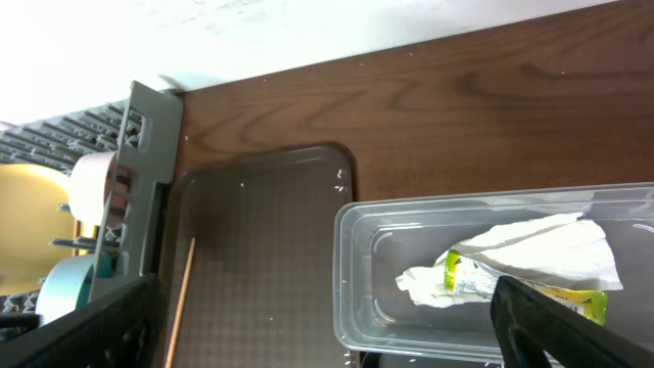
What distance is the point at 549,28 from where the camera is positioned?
0.411 meters

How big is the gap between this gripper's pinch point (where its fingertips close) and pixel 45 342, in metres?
0.062

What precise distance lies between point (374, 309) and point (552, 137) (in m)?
0.282

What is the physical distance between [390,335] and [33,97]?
30.12 inches

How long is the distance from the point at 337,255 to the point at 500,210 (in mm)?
171

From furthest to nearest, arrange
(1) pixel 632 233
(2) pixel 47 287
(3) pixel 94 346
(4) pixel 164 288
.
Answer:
(4) pixel 164 288
(2) pixel 47 287
(1) pixel 632 233
(3) pixel 94 346

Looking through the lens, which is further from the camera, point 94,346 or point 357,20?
point 357,20

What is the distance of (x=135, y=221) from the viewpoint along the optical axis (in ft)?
1.583

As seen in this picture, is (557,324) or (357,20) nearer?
(557,324)

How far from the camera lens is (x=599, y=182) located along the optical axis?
344mm

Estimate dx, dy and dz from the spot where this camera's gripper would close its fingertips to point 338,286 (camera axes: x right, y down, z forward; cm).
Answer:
(1.4, 6.0, 20.8)

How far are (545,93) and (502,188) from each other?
12.8 cm

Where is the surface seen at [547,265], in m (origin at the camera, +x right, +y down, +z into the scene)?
(0.216, 0.080, 0.317)

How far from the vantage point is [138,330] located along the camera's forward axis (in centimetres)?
8.3

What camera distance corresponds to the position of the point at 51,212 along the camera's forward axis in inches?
19.68

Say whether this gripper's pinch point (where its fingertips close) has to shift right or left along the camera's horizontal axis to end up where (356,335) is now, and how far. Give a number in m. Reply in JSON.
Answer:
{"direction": "right", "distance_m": 0.030}

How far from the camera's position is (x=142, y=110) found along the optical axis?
0.515 m

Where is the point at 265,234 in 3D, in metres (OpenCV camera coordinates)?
(-0.081, 0.072, 0.459)

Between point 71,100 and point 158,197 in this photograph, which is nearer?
point 158,197

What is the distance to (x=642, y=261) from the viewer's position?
31.0 cm

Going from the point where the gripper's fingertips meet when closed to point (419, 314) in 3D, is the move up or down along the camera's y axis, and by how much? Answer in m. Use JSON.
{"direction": "down", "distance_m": 0.110}

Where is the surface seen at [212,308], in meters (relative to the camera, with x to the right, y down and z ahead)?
(-0.154, 0.173, 0.455)

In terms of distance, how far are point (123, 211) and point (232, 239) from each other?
0.159 metres

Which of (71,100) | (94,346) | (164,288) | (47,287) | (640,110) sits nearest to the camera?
(94,346)

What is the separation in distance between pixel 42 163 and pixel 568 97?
0.887 metres

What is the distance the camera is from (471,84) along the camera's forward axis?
16.71 inches

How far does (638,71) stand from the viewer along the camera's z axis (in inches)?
14.28
